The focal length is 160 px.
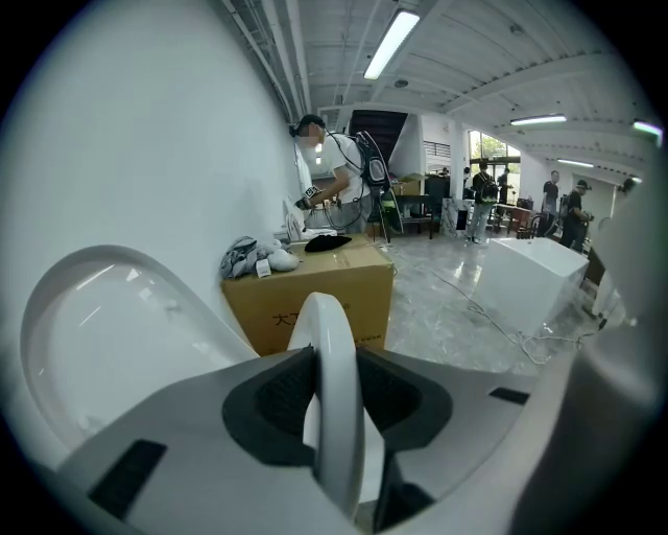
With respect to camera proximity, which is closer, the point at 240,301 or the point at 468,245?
the point at 240,301

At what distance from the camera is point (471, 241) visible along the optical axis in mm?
2760

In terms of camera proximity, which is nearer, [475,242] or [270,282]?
[270,282]

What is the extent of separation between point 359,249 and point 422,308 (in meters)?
0.912

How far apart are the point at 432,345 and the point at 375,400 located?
1211 millimetres

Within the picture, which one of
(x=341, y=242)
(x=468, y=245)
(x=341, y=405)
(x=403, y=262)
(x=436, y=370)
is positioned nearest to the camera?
(x=436, y=370)

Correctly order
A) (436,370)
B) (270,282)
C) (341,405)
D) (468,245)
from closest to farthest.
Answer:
(436,370) → (341,405) → (270,282) → (468,245)

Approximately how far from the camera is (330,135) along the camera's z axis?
97.4cm

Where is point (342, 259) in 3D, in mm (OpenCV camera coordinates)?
(42, -45, 782)

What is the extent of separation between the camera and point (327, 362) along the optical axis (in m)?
0.096

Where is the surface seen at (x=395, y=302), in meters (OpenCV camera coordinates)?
(0.584, 0.326, 1.449)

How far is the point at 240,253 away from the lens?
0.729 metres

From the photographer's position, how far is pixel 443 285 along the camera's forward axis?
62.12 inches

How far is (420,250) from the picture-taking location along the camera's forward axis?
2546mm

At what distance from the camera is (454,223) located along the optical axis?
292.6 centimetres

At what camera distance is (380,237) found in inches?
131.33

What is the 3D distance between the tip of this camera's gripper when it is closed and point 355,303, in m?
0.651

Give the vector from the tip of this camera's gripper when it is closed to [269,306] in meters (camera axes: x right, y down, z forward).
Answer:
(-0.322, 0.132, 0.616)

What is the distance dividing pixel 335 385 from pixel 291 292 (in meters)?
0.639

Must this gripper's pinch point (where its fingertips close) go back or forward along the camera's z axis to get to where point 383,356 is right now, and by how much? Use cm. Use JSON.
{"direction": "back", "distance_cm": 2.3}

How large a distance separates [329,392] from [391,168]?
17.919 ft

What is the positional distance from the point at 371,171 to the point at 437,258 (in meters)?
1.866

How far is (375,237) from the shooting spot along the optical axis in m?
3.369

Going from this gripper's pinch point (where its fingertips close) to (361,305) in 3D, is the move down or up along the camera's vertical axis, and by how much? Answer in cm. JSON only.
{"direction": "down", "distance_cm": 12.8}

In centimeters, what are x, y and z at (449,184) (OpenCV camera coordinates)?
(291.3, -214.3, 320.3)

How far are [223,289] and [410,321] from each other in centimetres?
133.1

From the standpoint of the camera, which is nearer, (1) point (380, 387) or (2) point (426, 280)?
(1) point (380, 387)
